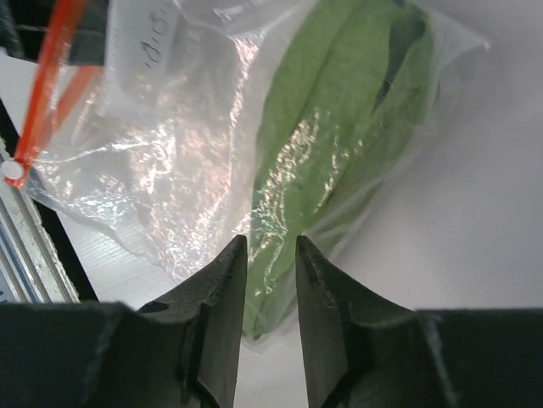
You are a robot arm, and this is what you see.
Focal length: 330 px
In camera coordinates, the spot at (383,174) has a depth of 18.4 cm.
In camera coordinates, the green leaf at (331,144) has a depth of 16.5 cm.
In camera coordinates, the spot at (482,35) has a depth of 18.2 cm.
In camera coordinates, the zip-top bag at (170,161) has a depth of 25.7 cm.
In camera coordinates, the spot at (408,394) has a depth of 3.6 cm.
